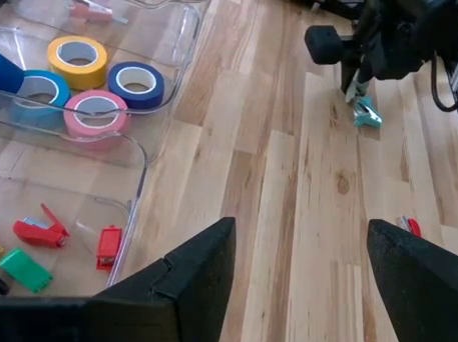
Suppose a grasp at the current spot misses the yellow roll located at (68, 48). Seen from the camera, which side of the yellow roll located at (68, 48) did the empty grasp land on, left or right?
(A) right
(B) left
(A)
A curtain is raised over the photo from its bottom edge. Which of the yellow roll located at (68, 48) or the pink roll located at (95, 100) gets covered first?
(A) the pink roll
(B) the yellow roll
(A)
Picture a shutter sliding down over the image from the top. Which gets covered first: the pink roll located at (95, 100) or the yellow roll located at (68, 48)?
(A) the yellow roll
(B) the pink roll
(A)
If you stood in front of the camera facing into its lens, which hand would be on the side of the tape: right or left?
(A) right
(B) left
(A)
